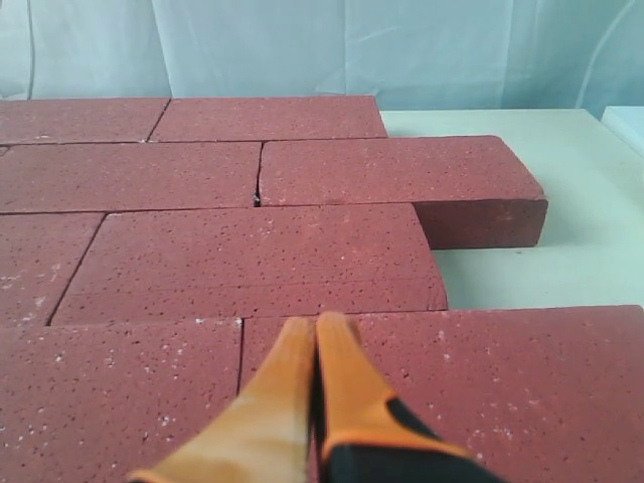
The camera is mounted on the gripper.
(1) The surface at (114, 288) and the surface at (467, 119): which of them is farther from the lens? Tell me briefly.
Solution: The surface at (467, 119) is farther.
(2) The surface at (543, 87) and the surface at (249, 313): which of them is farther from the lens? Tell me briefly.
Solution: The surface at (543, 87) is farther.
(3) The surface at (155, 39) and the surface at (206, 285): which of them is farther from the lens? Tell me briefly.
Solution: The surface at (155, 39) is farther.
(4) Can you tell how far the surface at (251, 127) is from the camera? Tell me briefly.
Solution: Around 51.1 centimeters.
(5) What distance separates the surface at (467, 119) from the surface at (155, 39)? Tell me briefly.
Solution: Around 42.3 centimeters, point to point.
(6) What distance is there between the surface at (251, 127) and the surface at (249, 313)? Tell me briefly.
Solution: Approximately 26.4 centimeters.
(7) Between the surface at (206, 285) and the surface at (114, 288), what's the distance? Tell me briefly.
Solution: 5.7 centimeters
